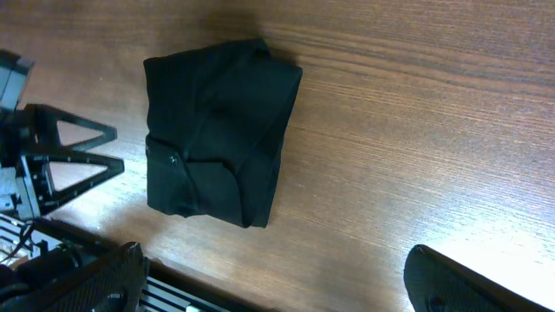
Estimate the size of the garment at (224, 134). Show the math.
True size ≈ 18.8 cm
Edge pixels: (222, 44), (226, 220)
Size in pixels = √((226 − 222)² + (220 − 44)²) = 176 px
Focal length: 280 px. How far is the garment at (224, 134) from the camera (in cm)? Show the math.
Depth = focal length × true size ÷ size in pixels = 280 × 18.8 ÷ 176 = 29.9 cm
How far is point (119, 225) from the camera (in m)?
0.440
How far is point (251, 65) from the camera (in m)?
0.285
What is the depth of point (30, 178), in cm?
23.3
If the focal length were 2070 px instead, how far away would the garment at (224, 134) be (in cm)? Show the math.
Depth = focal length × true size ÷ size in pixels = 2070 × 18.8 ÷ 176 = 221.1 cm
